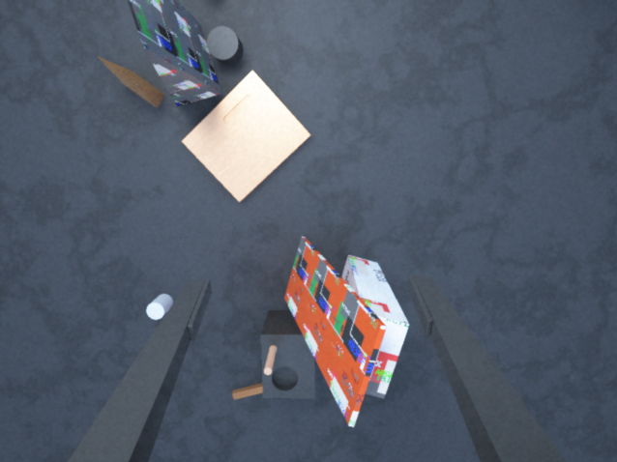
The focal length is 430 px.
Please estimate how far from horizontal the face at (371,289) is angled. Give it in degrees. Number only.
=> 90
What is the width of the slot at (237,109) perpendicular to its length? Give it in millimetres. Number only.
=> 8
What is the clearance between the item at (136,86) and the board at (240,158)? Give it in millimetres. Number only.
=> 44
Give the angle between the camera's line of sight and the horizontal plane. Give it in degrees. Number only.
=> 79
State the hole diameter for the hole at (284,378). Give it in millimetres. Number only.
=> 27
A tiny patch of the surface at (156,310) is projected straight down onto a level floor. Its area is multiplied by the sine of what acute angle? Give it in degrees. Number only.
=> 90
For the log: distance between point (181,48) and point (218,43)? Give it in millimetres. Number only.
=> 90
